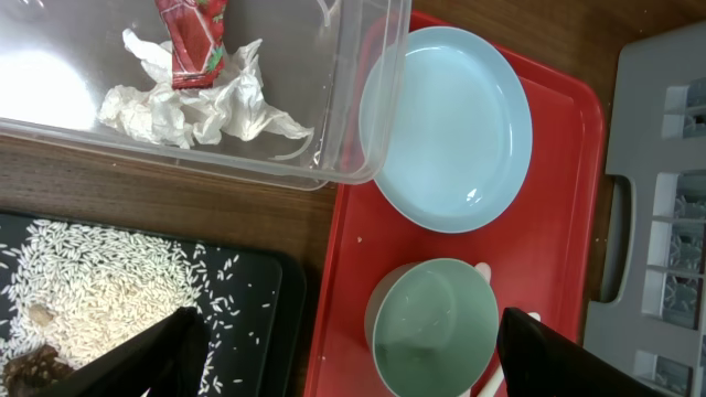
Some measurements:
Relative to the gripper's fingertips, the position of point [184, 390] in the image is lower.
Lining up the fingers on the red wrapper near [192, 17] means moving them 10.2 centimetres to the left and 7.7 centimetres up.
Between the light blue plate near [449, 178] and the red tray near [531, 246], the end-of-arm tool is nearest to the light blue plate.
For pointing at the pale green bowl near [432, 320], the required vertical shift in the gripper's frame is down.
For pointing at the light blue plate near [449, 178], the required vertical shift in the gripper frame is down.
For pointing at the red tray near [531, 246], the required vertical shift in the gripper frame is down.
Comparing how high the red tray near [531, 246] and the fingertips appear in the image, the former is higher.
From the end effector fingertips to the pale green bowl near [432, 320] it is 26.2 centimetres.
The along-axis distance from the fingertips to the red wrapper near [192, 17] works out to 18.2 centimetres.
